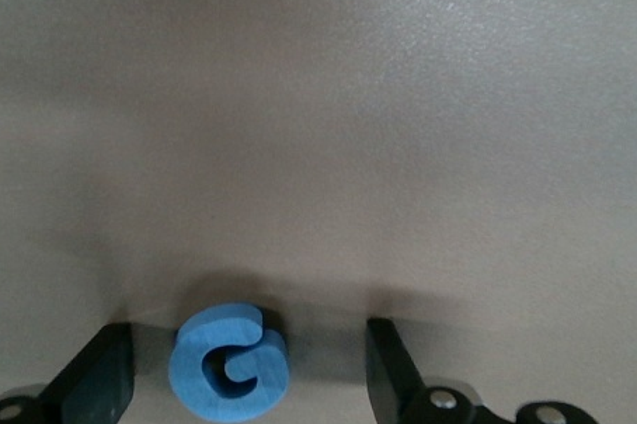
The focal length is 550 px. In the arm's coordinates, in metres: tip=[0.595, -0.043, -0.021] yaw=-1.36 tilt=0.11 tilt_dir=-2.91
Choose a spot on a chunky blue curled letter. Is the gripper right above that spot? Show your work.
Chunky blue curled letter: at (229, 365)
Where the gripper would land: (246, 338)
Gap right in the picture ≈ -0.003 m
Gap up in the picture ≈ 0.007 m (measured in the arm's xy plane; from this camera angle, the point appears below the landing spot)
Picture right, in the arm's axes = (cos(yaw), sin(yaw)) = (cos(-1.36), sin(-1.36)) = (0.209, -0.978)
Picture up, in the arm's axes = (-sin(yaw), cos(yaw)) = (0.978, 0.209)
Move = gap right · picture right + gap up · picture up = -0.003 · (0.209, -0.978) + 0.007 · (0.978, 0.209) = (0.006, 0.004) m
New position = tip + move = (0.595, -0.043) + (0.006, 0.004) = (0.601, -0.039) m
Length of the move = √(0.006² + 0.004²) = 0.007 m
Lined up (within 0.02 m)? 0.007 < 0.02, so yes
